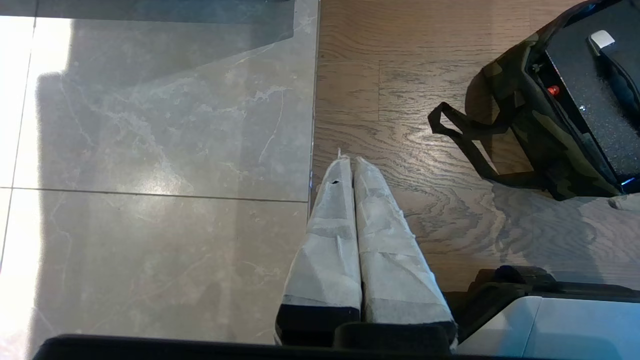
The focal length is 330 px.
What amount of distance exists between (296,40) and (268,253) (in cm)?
43.1

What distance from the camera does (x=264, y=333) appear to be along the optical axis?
602 mm

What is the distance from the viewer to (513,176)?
62.7 centimetres

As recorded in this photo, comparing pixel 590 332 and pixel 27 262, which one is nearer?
pixel 590 332

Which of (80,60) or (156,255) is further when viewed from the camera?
(80,60)

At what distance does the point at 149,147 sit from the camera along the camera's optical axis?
25.03 inches

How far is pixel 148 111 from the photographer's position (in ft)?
2.11

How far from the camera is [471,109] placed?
0.64 metres

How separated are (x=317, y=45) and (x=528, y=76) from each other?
0.39m

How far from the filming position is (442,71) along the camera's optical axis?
25.67 inches

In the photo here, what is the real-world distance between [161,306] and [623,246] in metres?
0.89

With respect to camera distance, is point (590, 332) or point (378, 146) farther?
point (378, 146)

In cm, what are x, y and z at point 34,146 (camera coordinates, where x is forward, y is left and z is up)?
(64.0, 58.6, 7.6)

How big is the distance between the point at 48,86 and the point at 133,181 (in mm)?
275

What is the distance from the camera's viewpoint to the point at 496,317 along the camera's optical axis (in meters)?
0.37

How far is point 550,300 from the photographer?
1.194 feet

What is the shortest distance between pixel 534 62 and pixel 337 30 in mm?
363

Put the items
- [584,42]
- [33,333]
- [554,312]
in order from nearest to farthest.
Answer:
[554,312] < [584,42] < [33,333]

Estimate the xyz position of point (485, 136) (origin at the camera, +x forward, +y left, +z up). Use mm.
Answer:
(637, -316, 95)

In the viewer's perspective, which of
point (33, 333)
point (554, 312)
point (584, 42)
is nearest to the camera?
point (554, 312)

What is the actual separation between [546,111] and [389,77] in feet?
0.92

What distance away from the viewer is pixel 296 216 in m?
0.62

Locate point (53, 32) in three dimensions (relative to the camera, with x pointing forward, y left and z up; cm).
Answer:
(66.7, 57.1, 31.8)
